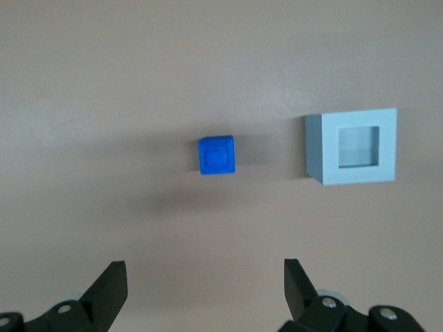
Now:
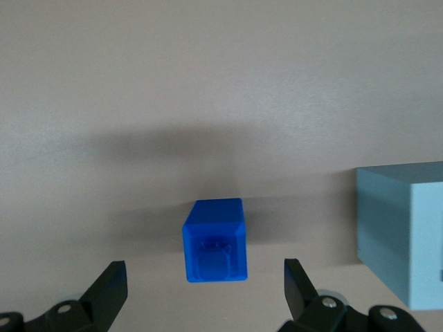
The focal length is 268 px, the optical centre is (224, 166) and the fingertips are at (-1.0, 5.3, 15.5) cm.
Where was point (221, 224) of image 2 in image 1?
[220, 139]
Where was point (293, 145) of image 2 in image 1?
[265, 102]
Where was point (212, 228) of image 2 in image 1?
[215, 142]
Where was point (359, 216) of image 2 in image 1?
[306, 146]
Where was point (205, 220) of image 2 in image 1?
[211, 139]
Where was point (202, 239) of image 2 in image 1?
[209, 148]
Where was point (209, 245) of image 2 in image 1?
[213, 149]
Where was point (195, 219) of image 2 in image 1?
[205, 139]
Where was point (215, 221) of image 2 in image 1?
[217, 139]
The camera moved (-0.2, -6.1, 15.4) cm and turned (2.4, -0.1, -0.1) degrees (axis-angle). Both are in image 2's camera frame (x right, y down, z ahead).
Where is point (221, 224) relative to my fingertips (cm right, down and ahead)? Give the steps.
In image 1: (220, 139)
Lens distortion: small
Without the rotation = (220, 139) rotated by (-2.4, 0.1, 0.1) degrees = (221, 150)
Shift in y = 150 - 224 = -74 px
Pixels from centre = 150 - 166 = -16 px
Depth = (focal length * move down - pixels from centre * move ahead) / shift = (268 * (-6.1) - (-16) * 15.4) / (-74) = (-1634.8 - (-246.4)) / (-74) = -1388.4 / (-74) = 18.8 cm
Right of the camera = (x - centre x) * depth / focal length = (221 - 224) * 18.8 / 268 = -0.2 cm
Down from the camera = (y - centre y) * depth / focal length = (224 - 166) * 18.8 / 268 = 4.1 cm
From the fingertips = (right, down, depth) - fingertips = (-0.2, 4.1, 18.8) - (-1.0, 5.3, 15.5) = (0.8, -1.2, 3.3) cm
Would the fingertips close on that exact spot? no
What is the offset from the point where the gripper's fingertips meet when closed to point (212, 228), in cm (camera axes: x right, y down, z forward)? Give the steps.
In image 1: (215, 142)
Lens distortion: small
Without the rotation = (215, 142) rotated by (-2.4, 0.1, 0.1) degrees = (216, 153)
Shift in y = 153 - 228 = -75 px
Pixels from centre = 153 - 166 = -13 px
Depth = (focal length * move down - pixels from centre * move ahead) / shift = (268 * (-6.1) - (-13) * 15.4) / (-75) = (-1634.8 - (-200.2)) / (-75) = -1434.6 / (-75) = 19.1 cm
Right of the camera = (x - centre x) * depth / focal length = (212 - 224) * 19.1 / 268 = -0.9 cm
Down from the camera = (y - centre y) * depth / focal length = (228 - 166) * 19.1 / 268 = 4.4 cm
From the fingertips = (right, down, depth) - fingertips = (-0.9, 4.4, 19.1) - (-1.0, 5.3, 15.5) = (0.1, -0.9, 3.6) cm
Would the fingertips close on that exact spot? no
